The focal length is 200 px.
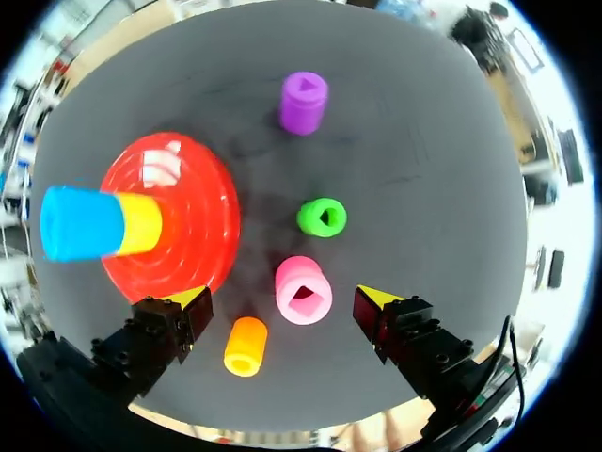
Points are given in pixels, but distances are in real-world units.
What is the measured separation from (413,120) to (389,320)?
0.22m

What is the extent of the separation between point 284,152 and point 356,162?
67mm

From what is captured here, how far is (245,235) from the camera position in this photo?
0.551 feet

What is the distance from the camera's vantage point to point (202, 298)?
0.307 feet

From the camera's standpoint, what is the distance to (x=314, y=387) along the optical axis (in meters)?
0.17

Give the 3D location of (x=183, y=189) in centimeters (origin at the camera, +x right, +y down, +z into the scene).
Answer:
(-8.6, -2.5, 14.5)

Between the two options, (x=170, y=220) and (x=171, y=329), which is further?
(x=170, y=220)

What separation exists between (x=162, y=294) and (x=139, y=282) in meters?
0.03

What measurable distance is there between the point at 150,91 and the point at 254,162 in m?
0.18

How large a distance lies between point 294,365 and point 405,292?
0.458 feet

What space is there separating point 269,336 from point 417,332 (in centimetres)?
15.0

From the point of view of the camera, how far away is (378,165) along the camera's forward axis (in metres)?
0.17

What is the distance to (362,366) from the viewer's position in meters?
0.17

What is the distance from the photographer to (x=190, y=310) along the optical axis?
77mm

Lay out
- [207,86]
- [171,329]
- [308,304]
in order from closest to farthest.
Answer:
[171,329], [308,304], [207,86]

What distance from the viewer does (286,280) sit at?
12.1 centimetres

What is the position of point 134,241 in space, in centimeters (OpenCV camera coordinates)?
(-11.3, 1.6, 11.3)

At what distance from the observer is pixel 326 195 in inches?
6.72

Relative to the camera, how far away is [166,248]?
0.469ft

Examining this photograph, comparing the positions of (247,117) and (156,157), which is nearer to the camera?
(156,157)

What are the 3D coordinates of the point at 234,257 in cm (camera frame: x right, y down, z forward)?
(-4.7, 3.2, 16.4)

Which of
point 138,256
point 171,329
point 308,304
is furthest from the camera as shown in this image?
point 138,256

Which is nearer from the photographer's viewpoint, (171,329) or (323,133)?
(171,329)
